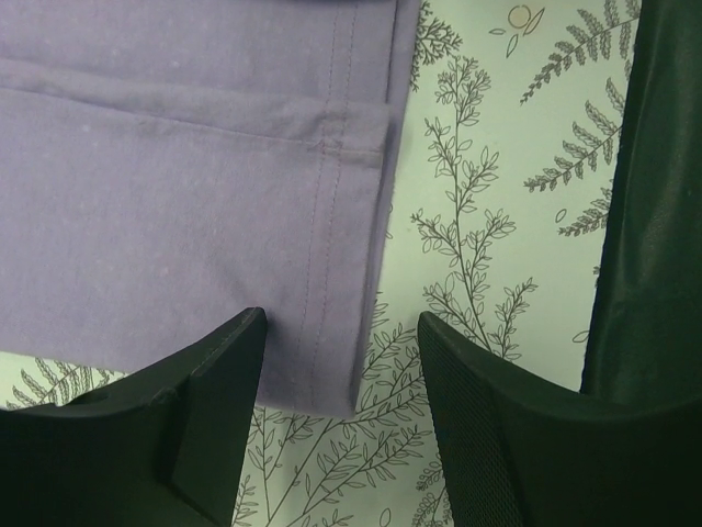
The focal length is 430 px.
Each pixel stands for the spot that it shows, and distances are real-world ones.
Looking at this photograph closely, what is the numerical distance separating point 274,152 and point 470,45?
76 millimetres

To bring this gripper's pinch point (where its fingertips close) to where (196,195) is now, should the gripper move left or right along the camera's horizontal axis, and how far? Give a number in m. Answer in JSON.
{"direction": "left", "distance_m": 0.051}

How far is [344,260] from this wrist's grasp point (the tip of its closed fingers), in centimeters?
2.1

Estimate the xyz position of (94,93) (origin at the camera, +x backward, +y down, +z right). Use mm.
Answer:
(-156, -64, -91)

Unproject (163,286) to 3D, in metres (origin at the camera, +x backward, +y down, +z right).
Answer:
(-0.159, 0.007, -0.066)

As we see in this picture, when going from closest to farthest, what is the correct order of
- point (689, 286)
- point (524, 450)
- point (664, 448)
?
point (664, 448) → point (524, 450) → point (689, 286)

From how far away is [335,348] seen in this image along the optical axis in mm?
156

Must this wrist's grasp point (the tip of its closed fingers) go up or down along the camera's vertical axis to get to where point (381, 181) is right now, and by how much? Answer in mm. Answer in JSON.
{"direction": "up", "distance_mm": 48}

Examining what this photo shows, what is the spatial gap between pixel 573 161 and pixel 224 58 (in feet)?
0.414

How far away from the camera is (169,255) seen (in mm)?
158

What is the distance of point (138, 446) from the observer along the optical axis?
2.37 inches

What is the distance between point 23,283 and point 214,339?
0.341ft

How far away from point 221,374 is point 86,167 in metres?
0.109

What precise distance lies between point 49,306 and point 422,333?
0.462 ft

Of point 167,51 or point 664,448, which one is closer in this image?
point 664,448

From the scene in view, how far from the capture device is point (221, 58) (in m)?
0.151

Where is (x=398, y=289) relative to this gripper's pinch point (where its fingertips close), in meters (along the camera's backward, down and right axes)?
(-0.003, -0.010, 0.021)

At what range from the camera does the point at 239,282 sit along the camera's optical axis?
0.157 m

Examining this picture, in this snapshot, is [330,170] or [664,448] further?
[330,170]

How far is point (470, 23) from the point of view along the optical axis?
14.4 cm

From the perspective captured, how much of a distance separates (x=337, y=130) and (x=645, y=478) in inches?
5.19

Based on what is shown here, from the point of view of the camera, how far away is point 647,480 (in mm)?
42

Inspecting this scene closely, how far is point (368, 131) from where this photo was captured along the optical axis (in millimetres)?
149

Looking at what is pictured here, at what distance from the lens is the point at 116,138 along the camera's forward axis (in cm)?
15.7

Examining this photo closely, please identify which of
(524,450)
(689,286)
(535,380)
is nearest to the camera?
(524,450)

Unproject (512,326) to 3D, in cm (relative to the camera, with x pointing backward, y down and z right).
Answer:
(-15.0, 2.1, 6.0)
